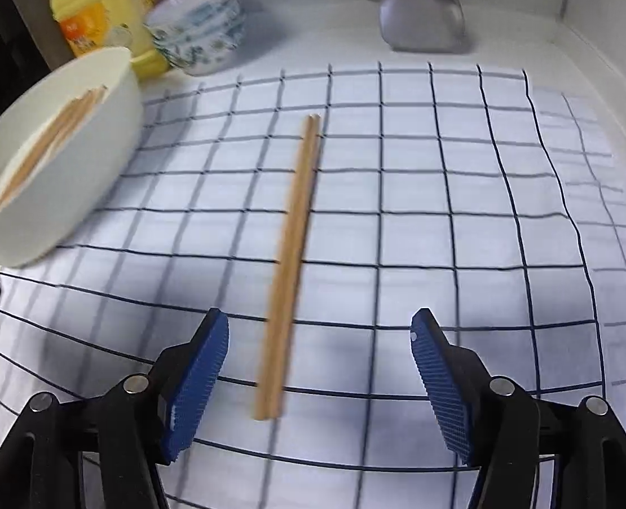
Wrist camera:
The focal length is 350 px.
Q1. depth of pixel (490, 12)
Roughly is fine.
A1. Around 0.33 metres.

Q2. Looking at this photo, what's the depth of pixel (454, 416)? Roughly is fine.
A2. Around 0.07 metres.

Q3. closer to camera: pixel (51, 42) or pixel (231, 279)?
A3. Pixel (231, 279).

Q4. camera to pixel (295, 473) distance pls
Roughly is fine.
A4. Around 0.15 metres.

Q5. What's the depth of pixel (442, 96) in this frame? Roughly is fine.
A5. Around 0.27 metres.

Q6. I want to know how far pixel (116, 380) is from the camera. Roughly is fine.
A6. Around 0.19 metres.

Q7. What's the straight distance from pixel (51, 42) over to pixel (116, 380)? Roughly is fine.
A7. Around 0.51 metres.

